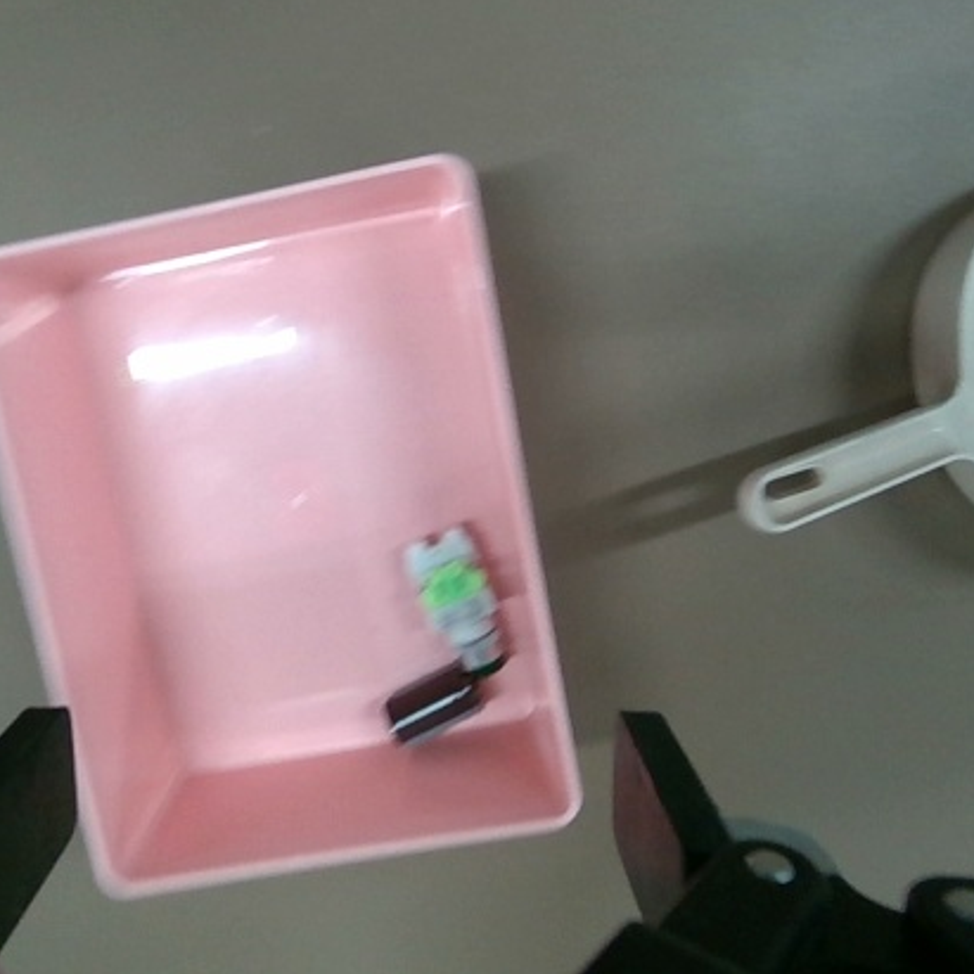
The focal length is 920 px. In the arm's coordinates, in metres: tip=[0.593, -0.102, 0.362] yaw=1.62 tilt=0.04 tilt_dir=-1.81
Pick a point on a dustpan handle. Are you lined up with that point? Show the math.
Dustpan handle: at (861, 465)
Where the gripper would land: (410, 478)
Offset right in the image ≈ 0.222 m
Offset up in the image ≈ 0.012 m
Image right, in the arm's axes = (cos(yaw), sin(yaw)) = (cos(1.62), sin(1.62)) = (-0.049, 0.999)
Image up, in the arm's axes = (-sin(yaw), cos(yaw)) = (-0.999, -0.049)
Move = offset right × image right + offset up × image up = 0.222 × (-0.049, 0.999) + 0.012 × (-0.999, -0.049) = (-0.023, 0.221) m
New position = tip + move = (0.593, -0.102) + (-0.023, 0.221) = (0.570, 0.119) m
Length of the move = √((-0.023)² + 0.221²) = 0.222 m
Lined up (within 0.02 m)? 0.222 ≥ 0.02, so no
